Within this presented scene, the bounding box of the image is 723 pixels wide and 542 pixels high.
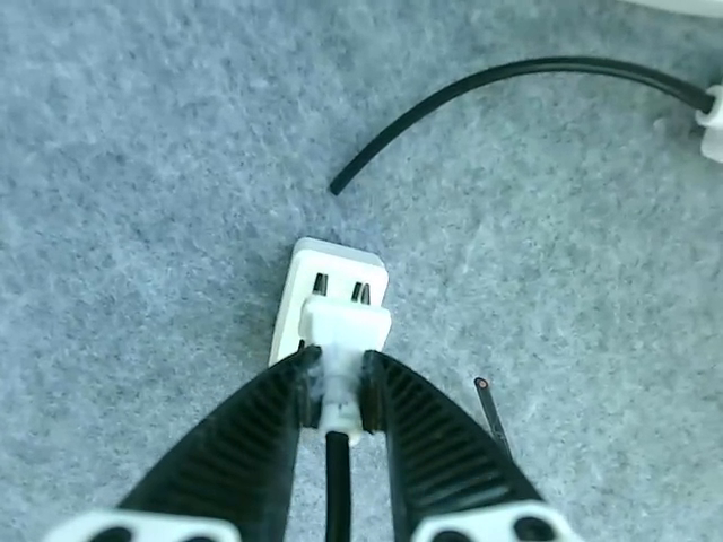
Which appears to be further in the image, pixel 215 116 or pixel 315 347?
pixel 215 116

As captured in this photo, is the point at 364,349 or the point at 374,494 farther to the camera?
the point at 374,494

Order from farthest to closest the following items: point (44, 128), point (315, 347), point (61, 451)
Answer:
point (61, 451) > point (44, 128) > point (315, 347)

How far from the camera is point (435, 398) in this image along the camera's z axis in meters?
0.109

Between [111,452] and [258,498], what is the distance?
127mm

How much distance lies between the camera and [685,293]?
7.31 inches

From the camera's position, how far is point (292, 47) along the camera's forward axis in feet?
0.494

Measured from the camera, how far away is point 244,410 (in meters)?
0.103

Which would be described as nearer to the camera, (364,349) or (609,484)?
(364,349)

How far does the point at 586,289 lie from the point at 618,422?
58 mm

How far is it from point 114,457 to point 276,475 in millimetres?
123

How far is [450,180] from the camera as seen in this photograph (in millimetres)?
166

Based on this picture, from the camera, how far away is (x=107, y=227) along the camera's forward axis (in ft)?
0.527

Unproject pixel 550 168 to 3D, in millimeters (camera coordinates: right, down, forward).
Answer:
(58, -34, 168)

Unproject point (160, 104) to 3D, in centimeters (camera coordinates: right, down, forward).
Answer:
(-6.3, -5.0, 15.2)

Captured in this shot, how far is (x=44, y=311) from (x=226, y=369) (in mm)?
61

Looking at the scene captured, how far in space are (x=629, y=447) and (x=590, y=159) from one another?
0.116 m

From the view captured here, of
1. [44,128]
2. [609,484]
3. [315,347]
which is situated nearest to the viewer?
[315,347]

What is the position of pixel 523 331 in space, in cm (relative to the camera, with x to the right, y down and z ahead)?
(5.4, 2.2, 18.3)

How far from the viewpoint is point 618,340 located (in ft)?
0.617

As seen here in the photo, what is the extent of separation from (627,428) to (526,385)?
0.047m

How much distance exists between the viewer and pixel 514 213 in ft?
0.560

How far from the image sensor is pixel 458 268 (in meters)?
0.174
